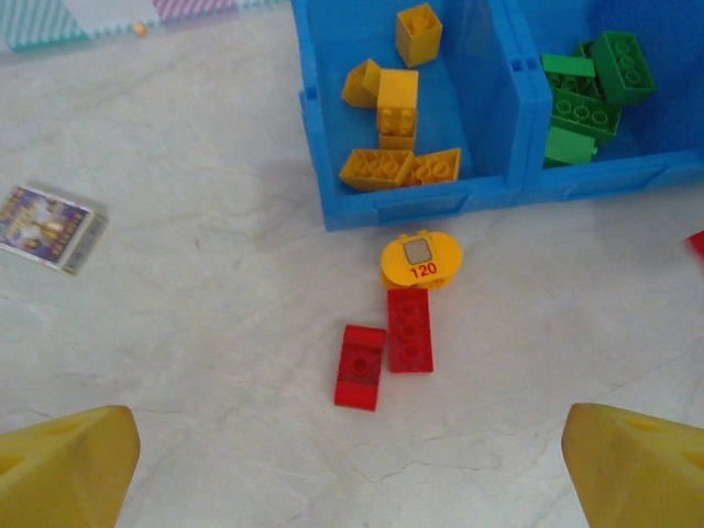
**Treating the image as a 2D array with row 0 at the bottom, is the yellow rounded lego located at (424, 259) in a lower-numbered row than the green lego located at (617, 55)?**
yes

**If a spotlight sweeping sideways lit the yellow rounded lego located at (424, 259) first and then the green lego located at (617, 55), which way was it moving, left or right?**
right

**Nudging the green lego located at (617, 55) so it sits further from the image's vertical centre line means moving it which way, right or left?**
right

